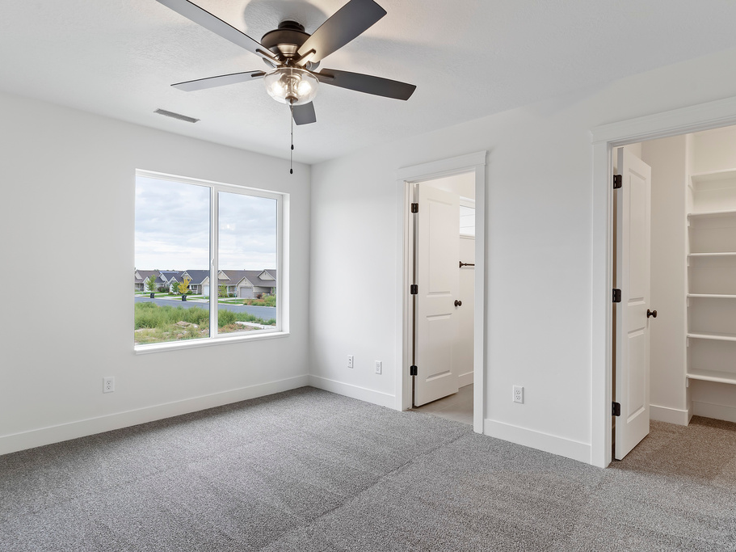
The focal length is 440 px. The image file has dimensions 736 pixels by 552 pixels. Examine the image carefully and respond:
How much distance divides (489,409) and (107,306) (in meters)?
3.10

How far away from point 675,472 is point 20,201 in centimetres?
468

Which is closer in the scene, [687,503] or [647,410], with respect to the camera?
[687,503]

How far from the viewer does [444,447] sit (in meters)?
3.11

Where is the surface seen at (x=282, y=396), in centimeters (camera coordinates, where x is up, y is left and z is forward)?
(-122, 86, 446)

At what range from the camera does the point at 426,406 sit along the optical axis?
162 inches

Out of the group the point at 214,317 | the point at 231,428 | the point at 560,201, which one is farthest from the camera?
the point at 214,317

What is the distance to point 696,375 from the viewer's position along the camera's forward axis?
3.59m

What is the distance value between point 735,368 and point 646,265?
1.36 m

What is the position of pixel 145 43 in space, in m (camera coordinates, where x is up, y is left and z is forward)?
(1.23, 1.18, 2.36)

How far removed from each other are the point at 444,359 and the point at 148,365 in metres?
2.70

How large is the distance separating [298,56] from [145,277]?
2624 mm

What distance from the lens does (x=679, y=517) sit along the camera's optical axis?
2158 mm

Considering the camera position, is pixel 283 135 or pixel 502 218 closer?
pixel 502 218

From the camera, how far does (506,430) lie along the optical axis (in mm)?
3229

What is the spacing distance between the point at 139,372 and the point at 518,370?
120 inches

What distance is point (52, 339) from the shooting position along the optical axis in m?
3.27

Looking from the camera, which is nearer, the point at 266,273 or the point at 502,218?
the point at 502,218

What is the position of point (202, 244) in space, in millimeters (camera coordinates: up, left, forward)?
(301, 1580, 4250)

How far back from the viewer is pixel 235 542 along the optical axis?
6.65ft

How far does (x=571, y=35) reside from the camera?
2.20 m

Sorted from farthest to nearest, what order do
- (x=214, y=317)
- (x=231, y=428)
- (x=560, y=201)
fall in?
(x=214, y=317)
(x=231, y=428)
(x=560, y=201)

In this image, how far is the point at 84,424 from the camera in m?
3.40
